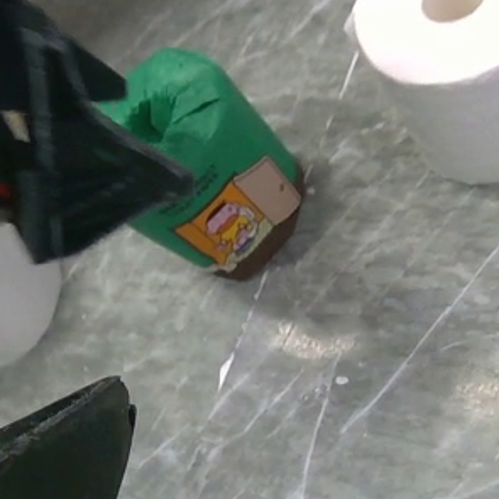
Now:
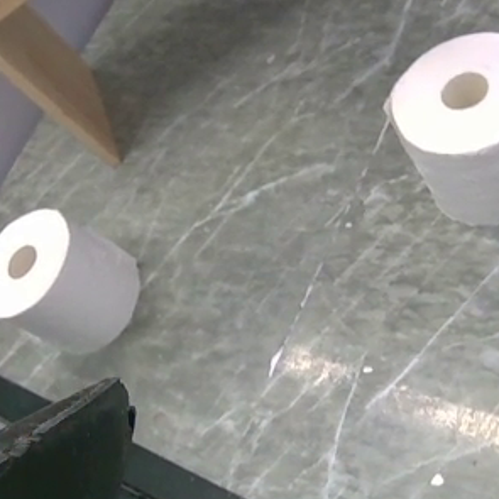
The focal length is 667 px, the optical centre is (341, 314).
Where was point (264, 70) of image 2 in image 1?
[203, 2]
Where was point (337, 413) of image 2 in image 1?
[304, 439]
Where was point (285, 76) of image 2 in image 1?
[228, 9]
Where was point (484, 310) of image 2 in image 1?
[491, 296]
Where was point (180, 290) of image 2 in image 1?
[108, 282]
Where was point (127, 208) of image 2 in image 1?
hidden
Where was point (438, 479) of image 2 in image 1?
out of view
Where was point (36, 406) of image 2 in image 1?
out of view
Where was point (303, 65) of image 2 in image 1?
out of view
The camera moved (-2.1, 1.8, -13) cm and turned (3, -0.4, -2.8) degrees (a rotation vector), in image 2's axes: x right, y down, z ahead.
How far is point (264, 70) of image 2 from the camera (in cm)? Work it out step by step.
Same point in image 1: (203, 2)
Lens distortion: small
Corrected for the turn = (203, 2) rotated by (-3, 0.4, 2.8) degrees = (225, 38)
Parallax in x = 225 - 264 = -39 px
Pixels from centre = 225 - 341 = -116 px
Depth = (focal length * move right - pixels from centre * move ahead) / parallax = (667 * (-2.1) - (-116) * (-13)) / (-39) = (-1400.7 - 1508) / (-39) = -2908.7 / (-39) = 74.6 cm
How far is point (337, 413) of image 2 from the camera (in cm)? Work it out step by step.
Same point in image 1: (304, 439)
Lens distortion: small
Corrected for the turn = (304, 439) rotated by (-3, 0.4, 2.8) degrees = (301, 474)
Parallax in y = 474 - 413 = 61 px
Pixels from centre = 474 - 314 = 160 px
Depth = (focal length * move down - pixels from centre * move ahead) / parallax = (667 * 1.8 - 160 * (-13)) / 61 = (1200.6 - (-2080)) / 61 = 3280.6 / 61 = 53.8 cm
